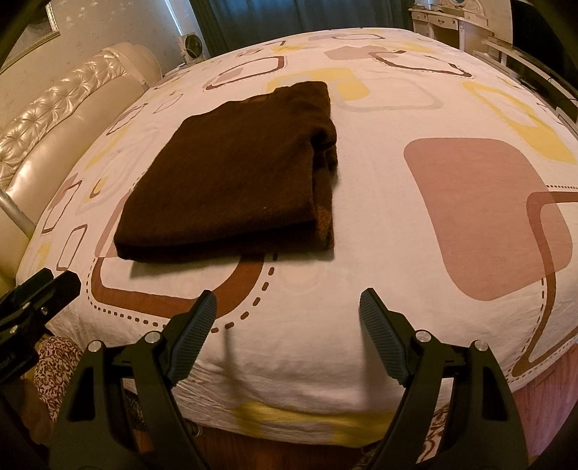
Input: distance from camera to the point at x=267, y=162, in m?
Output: Somewhere near 0.151 m.
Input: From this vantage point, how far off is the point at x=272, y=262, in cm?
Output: About 15.1 cm from the camera.
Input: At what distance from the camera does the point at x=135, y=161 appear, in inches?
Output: Roughly 13.6 in from the viewpoint.
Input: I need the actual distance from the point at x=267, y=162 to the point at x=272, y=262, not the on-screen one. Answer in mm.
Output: Best guess: 70 mm.
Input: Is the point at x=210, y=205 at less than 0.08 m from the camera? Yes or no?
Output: no
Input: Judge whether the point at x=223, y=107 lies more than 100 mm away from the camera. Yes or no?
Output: yes
